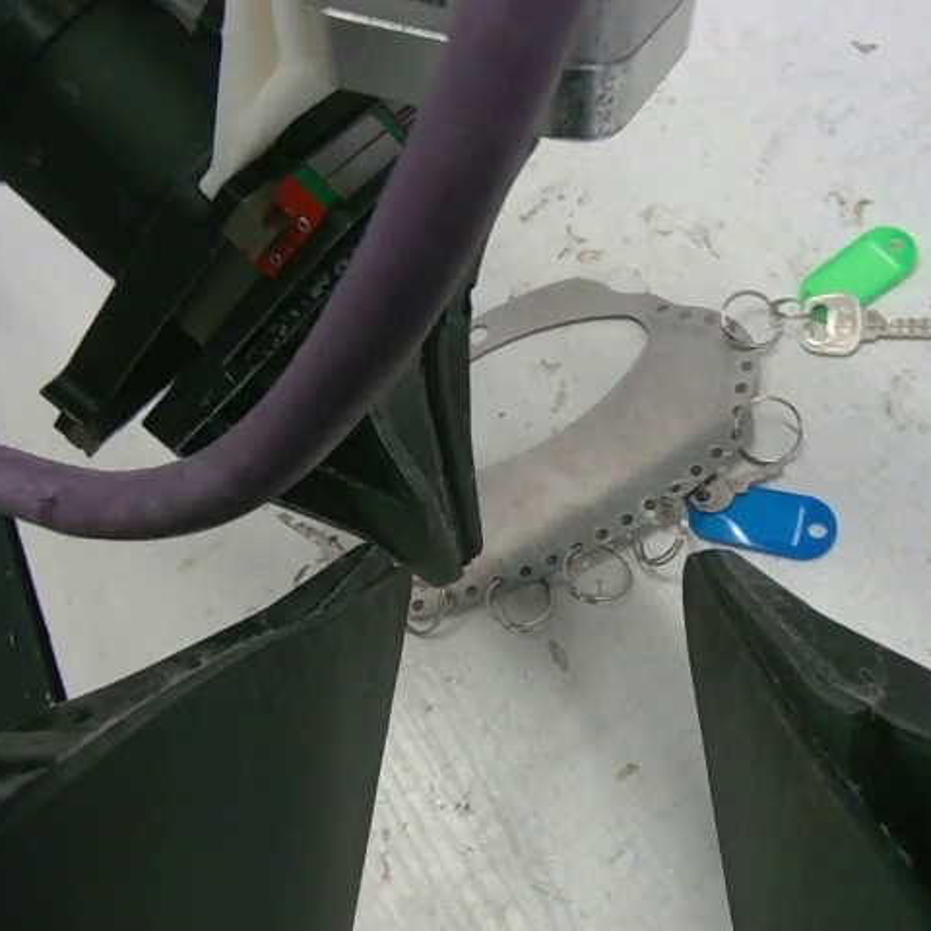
Is the blue-tagged key seen at (772, 522) left or right of the robot hand? Return JSON. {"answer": "right"}
Is the green-tagged key seen at (875, 262) left or right of the gripper, and by how much? Use centimeters. Return JSON. Positive means right. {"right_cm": 12.1}
How far forward until the jaws are level with the green-tagged key seen at (875, 262)? Use centimeters. Return JSON. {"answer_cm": 17.6}
What's the approach-axis offset to the blue-tagged key seen at (772, 522) from the fingertips? Use centimeters. Return JSON. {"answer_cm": 8.1}
